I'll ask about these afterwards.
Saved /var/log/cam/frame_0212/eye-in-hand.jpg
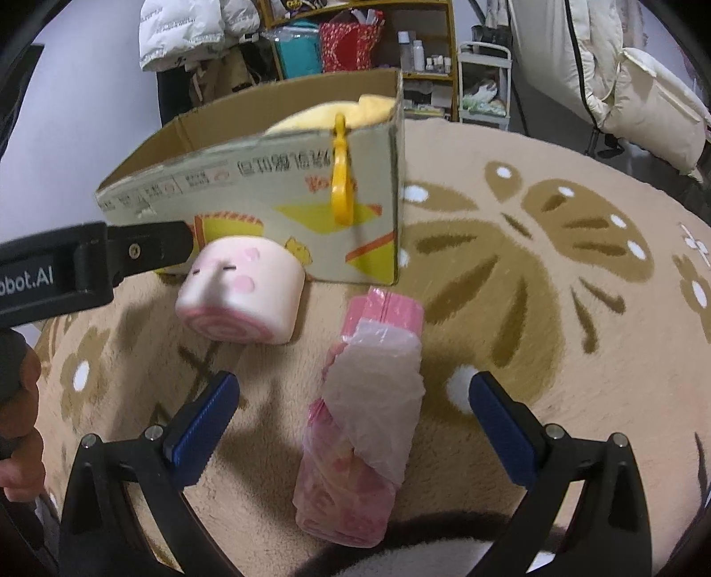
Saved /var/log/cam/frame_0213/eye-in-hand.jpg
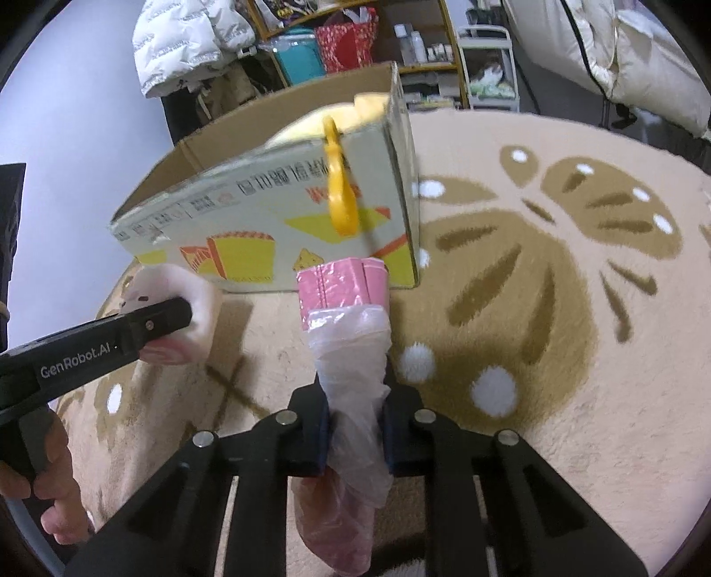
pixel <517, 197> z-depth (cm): 19.7
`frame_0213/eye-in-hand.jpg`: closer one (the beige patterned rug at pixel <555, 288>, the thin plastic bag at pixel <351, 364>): thin plastic bag
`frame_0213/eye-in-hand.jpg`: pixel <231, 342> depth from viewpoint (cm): 19.6
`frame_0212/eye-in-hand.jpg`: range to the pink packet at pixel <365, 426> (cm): 11.0
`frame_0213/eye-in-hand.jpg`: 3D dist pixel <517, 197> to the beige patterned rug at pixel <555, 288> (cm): 9.7
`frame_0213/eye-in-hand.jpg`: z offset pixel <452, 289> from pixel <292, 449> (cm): 10.1
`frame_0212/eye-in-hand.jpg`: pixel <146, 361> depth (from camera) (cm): 17.3
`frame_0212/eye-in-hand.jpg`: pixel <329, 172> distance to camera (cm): 11.7
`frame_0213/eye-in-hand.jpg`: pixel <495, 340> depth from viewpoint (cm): 14.1
